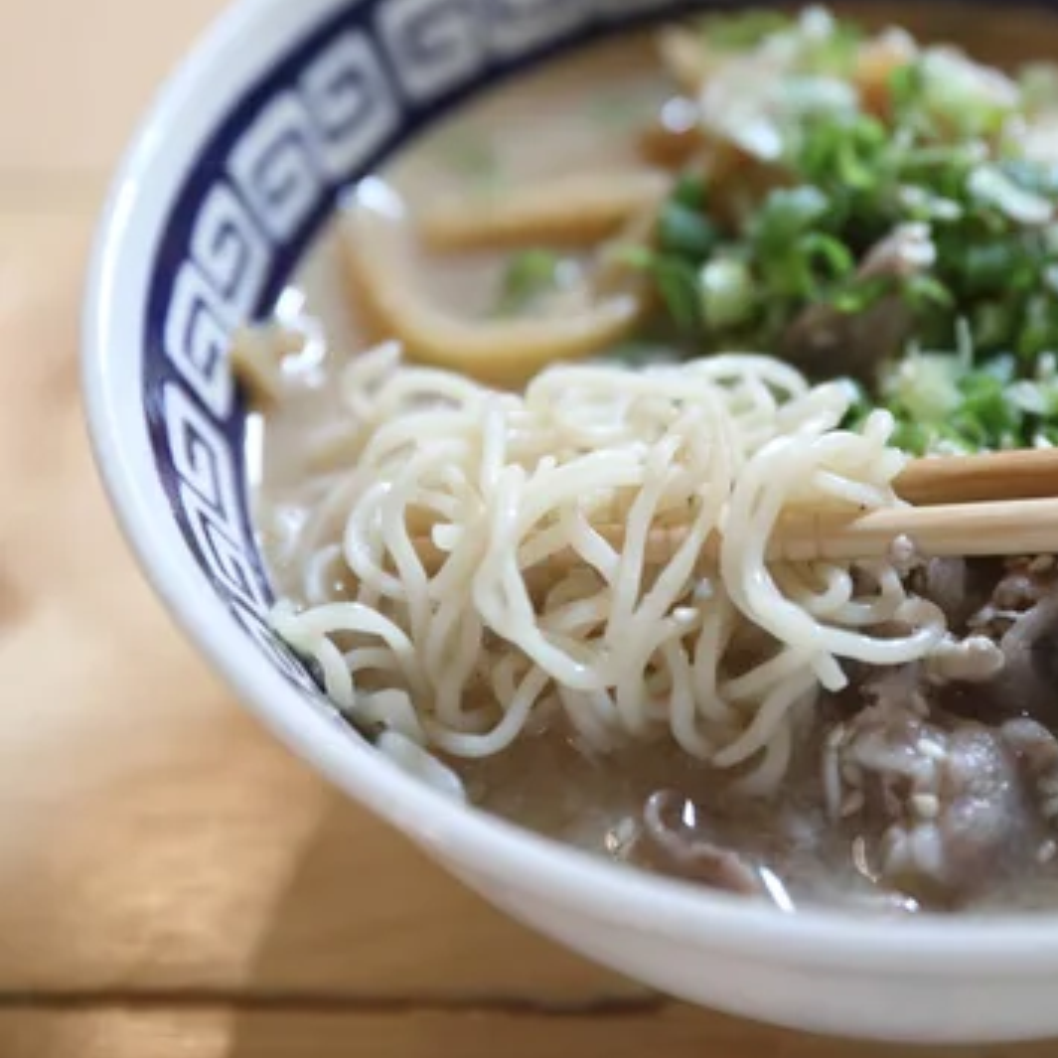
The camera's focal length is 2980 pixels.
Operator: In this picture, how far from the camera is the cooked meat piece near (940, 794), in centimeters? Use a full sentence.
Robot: Relative to the camera, the cooked meat piece near (940, 794) sits at a depth of 41.8 cm.
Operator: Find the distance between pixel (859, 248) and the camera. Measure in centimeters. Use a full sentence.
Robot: The distance between the lens and pixel (859, 248) is 51.2 cm.
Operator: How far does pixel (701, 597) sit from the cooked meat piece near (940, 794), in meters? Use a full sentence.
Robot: As the crow flies, the cooked meat piece near (940, 794) to pixel (701, 597) is 0.046 m.
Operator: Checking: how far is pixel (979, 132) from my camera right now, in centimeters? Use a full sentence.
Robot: From where the picture was taken, pixel (979, 132) is about 51.9 cm away.
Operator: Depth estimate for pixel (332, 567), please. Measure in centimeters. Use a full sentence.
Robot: From the viewpoint of this photo, pixel (332, 567) is 45.9 cm away.
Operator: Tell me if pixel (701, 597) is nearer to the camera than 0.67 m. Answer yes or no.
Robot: Yes.
